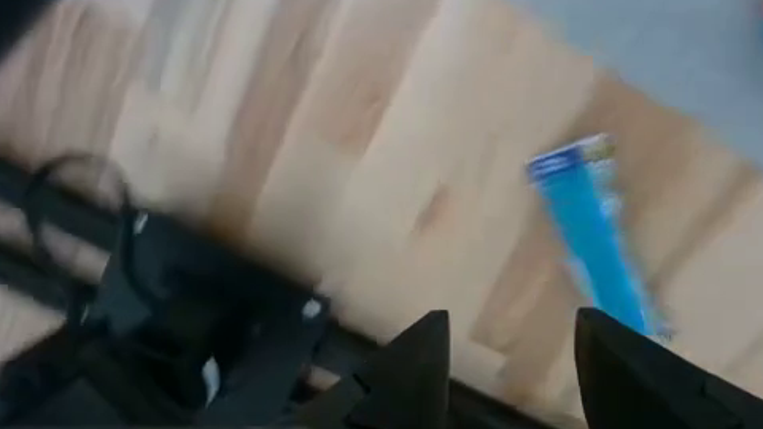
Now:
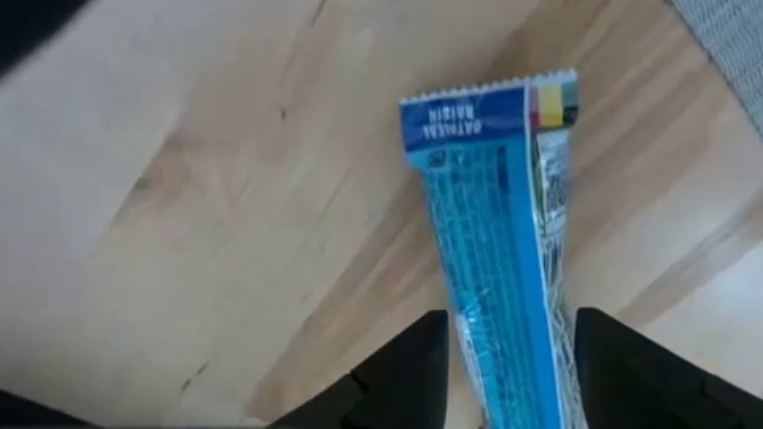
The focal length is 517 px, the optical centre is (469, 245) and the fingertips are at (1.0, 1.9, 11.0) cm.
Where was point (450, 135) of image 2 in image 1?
[552, 171]
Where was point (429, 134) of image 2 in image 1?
[542, 173]
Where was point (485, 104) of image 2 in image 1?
[567, 154]
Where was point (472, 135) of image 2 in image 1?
[562, 169]
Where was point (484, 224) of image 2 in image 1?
[574, 210]
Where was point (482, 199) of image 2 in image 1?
[572, 197]
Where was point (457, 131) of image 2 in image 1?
[555, 168]
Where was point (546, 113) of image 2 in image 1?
[598, 151]
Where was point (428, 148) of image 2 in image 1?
[542, 179]
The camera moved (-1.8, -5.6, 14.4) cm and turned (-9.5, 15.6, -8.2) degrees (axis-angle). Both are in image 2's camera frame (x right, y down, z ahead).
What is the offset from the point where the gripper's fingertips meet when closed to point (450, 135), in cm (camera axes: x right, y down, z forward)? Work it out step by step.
Same point in image 1: (552, 171)
Lens distortion: small
With the camera's turn undone = (552, 171) rotated by (9.5, -15.6, 8.2) degrees = (427, 84)
Disparity in y = 84 − 135 = -51 px
Pixels from centre = 84 − 245 = -161 px
Depth = (focal length × move down − pixels from centre × move ahead) / disparity = (517 × (-5.6) − (-161) × 14.4) / (-51) = (-2895.2 − (-2318.4)) / (-51) = -576.8 / (-51) = 11.3 cm
Right of the camera = (x − centre x) × depth / focal length = (450 − 469) × 11.3 / 517 = -0.4 cm
Down from the camera = (y − centre y) × depth / focal length = (135 − 245) × 11.3 / 517 = -2.4 cm
From the fingertips = (right, down, depth) − fingertips = (-0.4, -2.4, 11.3) − (1.0, 1.9, 11.0) = (-1.4, -4.3, 0.3) cm
Would the fingertips close on that exact spot? no
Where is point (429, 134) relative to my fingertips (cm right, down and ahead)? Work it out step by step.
Same point in image 1: (542, 173)
Lens distortion: small
With the camera's turn undone = (542, 173) rotated by (9.5, -15.6, 8.2) degrees = (417, 84)
Disparity in y = 84 − 134 = -50 px
Pixels from centre = 84 − 245 = -161 px
Depth = (focal length × move down − pixels from centre × move ahead) / disparity = (517 × (-5.6) − (-161) × 14.4) / (-50) = (-2895.2 − (-2318.4)) / (-50) = -576.8 / (-50) = 11.5 cm
Right of the camera = (x − centre x) × depth / focal length = (429 − 469) × 11.5 / 517 = -0.9 cm
Down from the camera = (y − centre y) × depth / focal length = (134 − 245) × 11.5 / 517 = -2.5 cm
From the fingertips = (right, down, depth) − fingertips = (-0.9, -2.5, 11.5) − (1.0, 1.9, 11.0) = (-1.9, -4.4, 0.5) cm
Would the fingertips close on that exact spot? no
